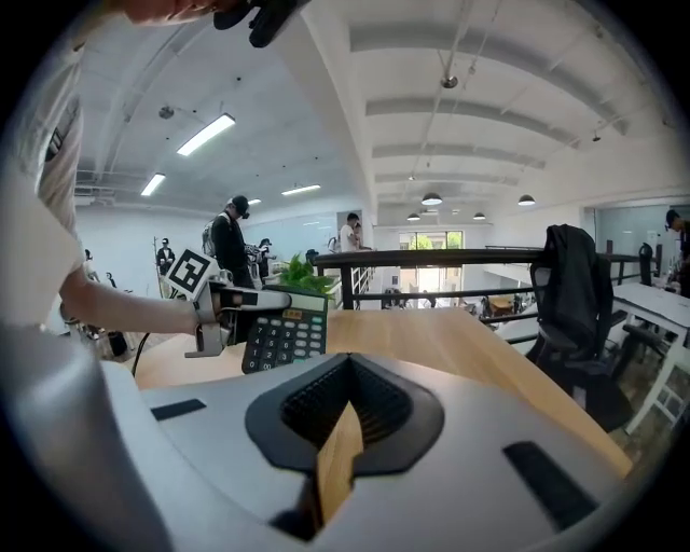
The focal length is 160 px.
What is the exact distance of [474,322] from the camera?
0.52 m

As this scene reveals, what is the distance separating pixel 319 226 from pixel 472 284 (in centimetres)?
794.5

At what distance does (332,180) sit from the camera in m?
5.34

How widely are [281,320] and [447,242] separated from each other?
356.02 inches

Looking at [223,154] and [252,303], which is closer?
[252,303]

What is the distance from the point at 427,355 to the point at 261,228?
291.33 inches

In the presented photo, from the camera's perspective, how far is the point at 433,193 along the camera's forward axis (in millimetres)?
3636

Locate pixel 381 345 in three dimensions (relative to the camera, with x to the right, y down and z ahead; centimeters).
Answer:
(10.1, 21.0, 46.3)

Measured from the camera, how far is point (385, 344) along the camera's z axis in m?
0.47

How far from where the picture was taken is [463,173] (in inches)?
179.58

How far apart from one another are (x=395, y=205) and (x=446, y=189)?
244.6 cm

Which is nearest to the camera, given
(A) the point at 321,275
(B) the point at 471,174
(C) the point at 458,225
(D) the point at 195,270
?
(D) the point at 195,270

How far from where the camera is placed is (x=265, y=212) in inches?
240.53

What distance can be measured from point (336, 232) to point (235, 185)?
4.26 m

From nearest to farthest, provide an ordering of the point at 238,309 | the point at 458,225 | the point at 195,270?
the point at 195,270 → the point at 238,309 → the point at 458,225

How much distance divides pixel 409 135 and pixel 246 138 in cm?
385.3

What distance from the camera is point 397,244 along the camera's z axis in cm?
788.4

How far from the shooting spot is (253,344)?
204 millimetres

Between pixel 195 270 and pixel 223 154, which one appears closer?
pixel 195 270

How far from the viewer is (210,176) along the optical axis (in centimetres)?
376.8

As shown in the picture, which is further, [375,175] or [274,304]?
[375,175]

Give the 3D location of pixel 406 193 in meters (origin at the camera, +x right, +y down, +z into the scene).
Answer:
(2.632, -3.636, 6.541)

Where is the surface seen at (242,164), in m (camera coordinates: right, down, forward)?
(-3.052, -3.227, 3.704)
